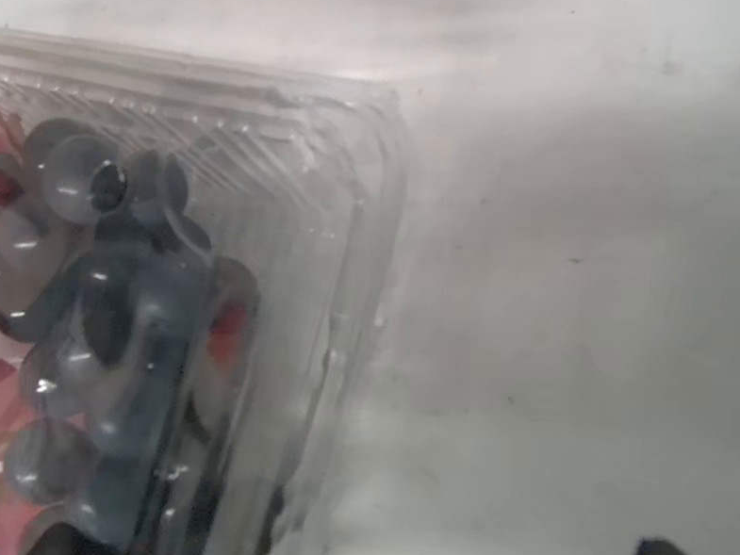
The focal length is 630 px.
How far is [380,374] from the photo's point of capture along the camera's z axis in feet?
0.517

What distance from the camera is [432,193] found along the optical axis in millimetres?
161

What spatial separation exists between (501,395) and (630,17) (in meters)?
0.089

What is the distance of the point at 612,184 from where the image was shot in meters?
0.149

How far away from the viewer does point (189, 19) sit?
19.3cm

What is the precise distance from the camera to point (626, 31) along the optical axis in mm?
153

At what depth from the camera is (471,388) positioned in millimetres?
151

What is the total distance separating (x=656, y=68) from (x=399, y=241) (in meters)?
0.070

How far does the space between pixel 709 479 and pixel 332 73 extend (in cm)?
12.5

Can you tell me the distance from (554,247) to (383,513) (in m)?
0.069

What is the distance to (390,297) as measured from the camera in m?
0.160

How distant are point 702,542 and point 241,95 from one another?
149 millimetres

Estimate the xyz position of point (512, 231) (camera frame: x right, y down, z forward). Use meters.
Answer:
(0.033, -0.011, 0.153)

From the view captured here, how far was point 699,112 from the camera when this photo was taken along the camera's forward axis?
14.5 centimetres

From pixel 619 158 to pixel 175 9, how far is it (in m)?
0.140

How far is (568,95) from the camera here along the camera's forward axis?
154 mm

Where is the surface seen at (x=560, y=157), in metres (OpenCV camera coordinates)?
(0.044, -0.027, 0.153)

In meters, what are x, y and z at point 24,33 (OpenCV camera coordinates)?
(-0.128, -0.084, 0.216)
